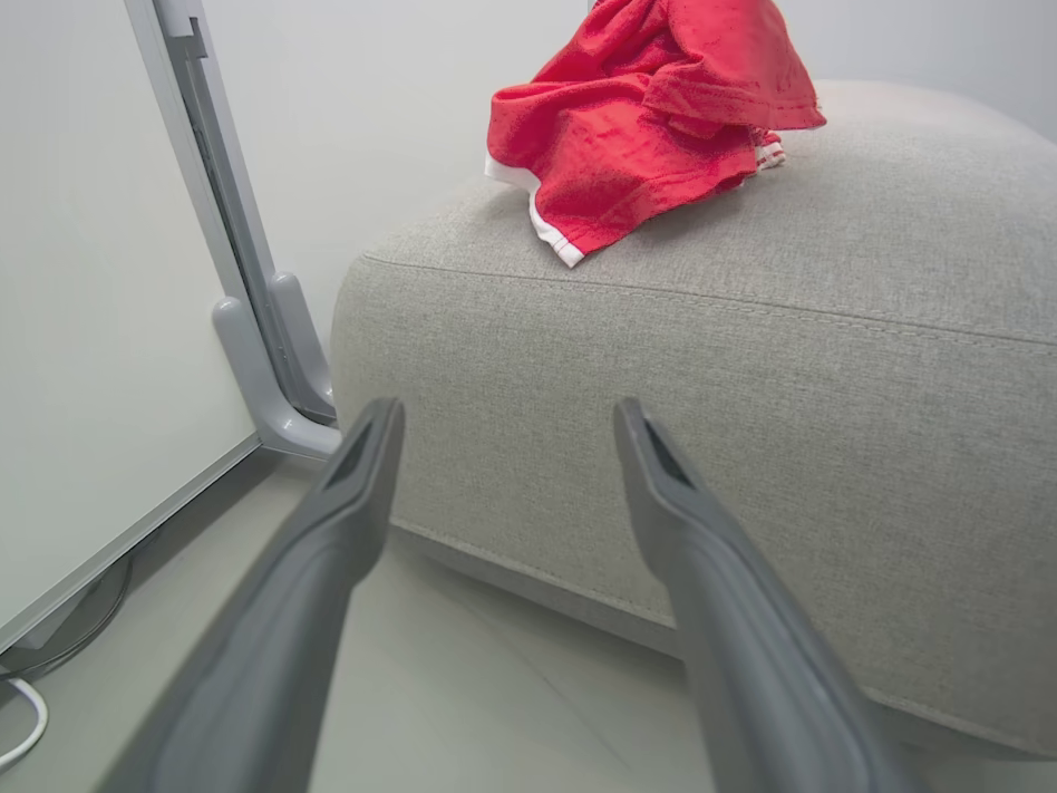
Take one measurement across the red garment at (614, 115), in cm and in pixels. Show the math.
Real size ≈ 18.2 cm
Endpoints: (492, 175), (785, 32)
Size in pixels = sqrt((785 - 492)^2 + (175 - 32)^2) = 326 px
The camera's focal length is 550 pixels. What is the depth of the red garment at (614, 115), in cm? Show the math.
Distance = focal length * real size / size in pixels = 550 * 18.2 / 326 = 30.7 cm
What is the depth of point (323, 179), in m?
0.680
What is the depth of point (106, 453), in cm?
49.8
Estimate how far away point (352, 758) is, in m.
0.409
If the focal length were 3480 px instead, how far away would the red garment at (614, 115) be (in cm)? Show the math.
Distance = focal length * real size / size in pixels = 3480 * 18.2 / 326 = 194.3 cm
